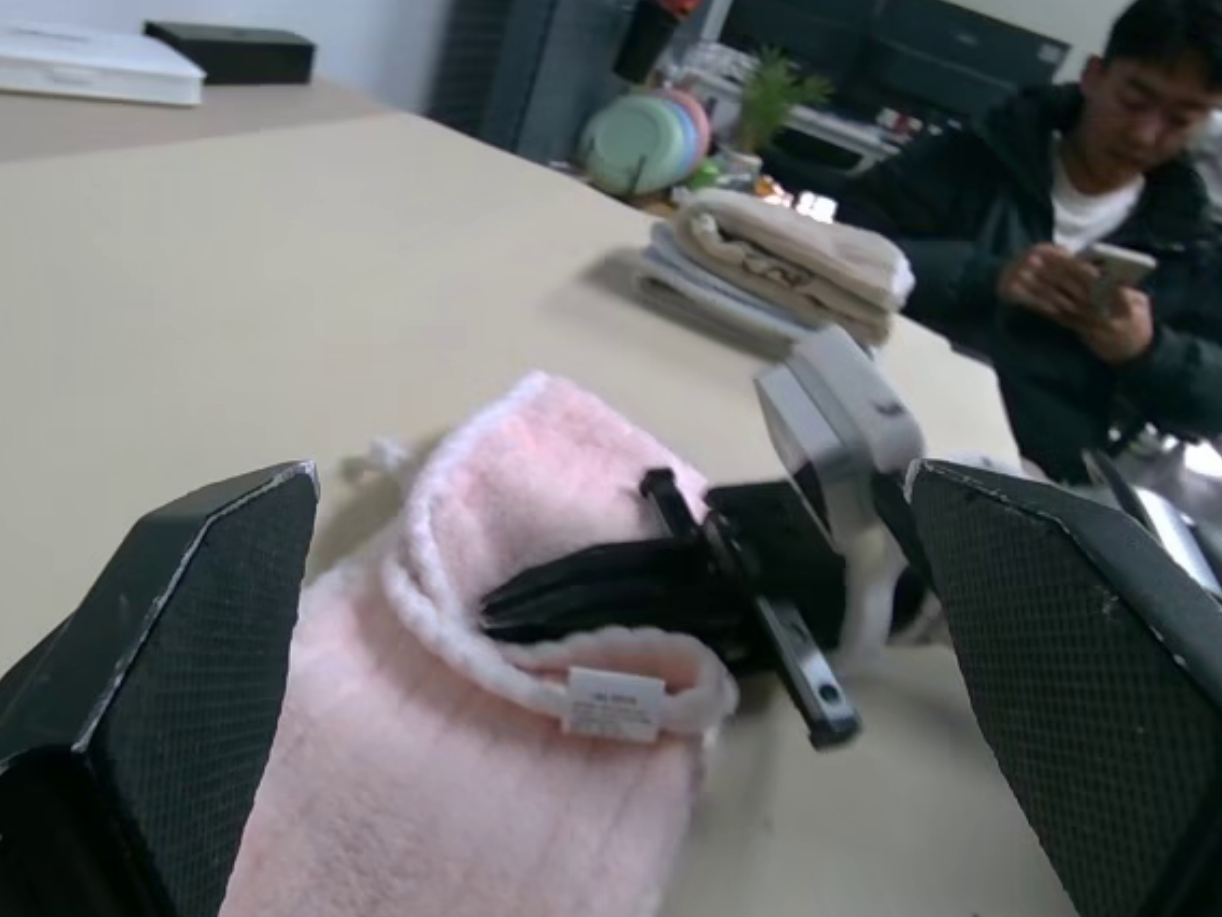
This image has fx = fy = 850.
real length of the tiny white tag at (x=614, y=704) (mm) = 27
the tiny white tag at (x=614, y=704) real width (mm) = 17
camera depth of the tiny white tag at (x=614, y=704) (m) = 0.231
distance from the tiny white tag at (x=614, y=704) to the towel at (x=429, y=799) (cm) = 5.6
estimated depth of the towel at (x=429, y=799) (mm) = 205
